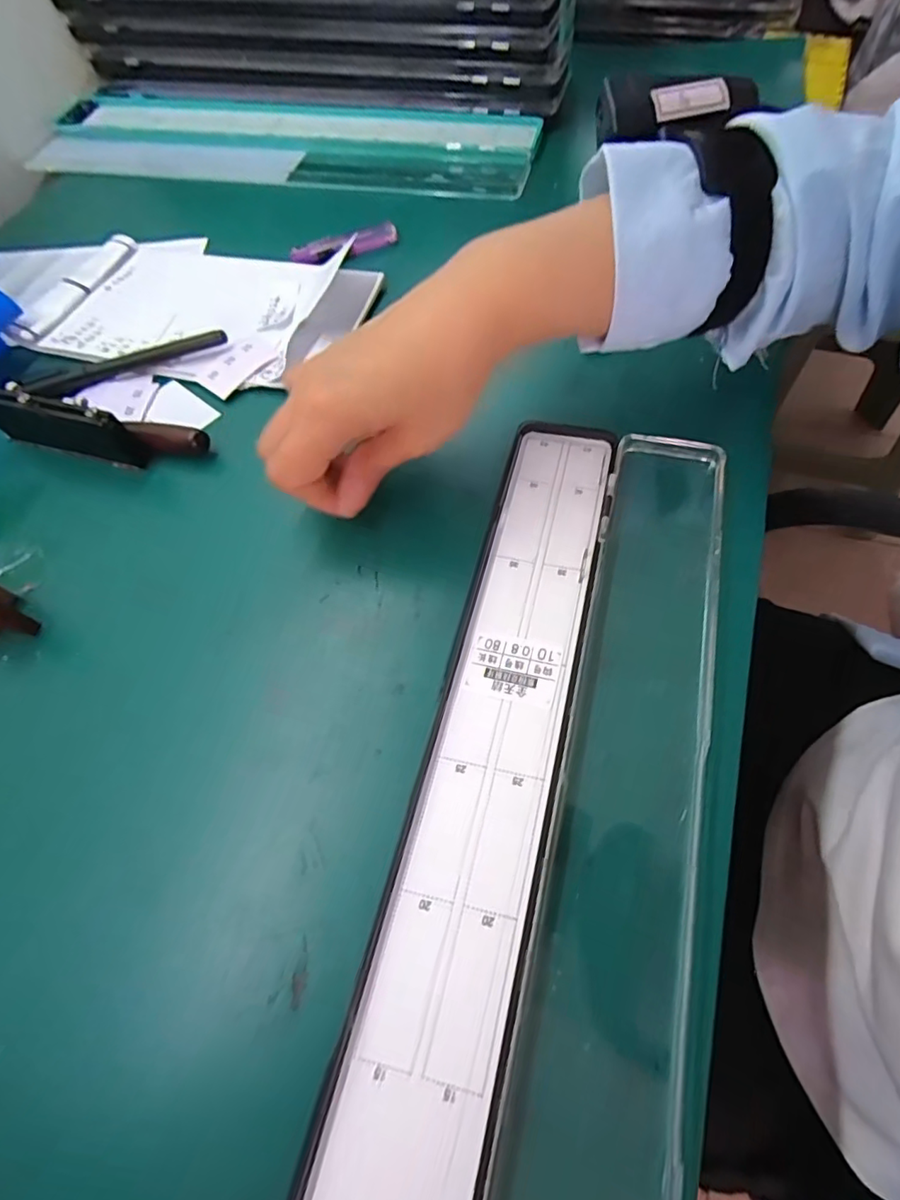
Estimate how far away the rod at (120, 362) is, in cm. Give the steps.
Endpoints: (27, 394), (227, 339)
Real size ≈ 12.7 cm
Size in pixels = √((227 − 27)² + (394 − 339)²) = 207 px
Focal length ≈ 560 px
Depth = focal length × real size / size in pixels = 560 × 12.7 / 207 = 34.4 cm
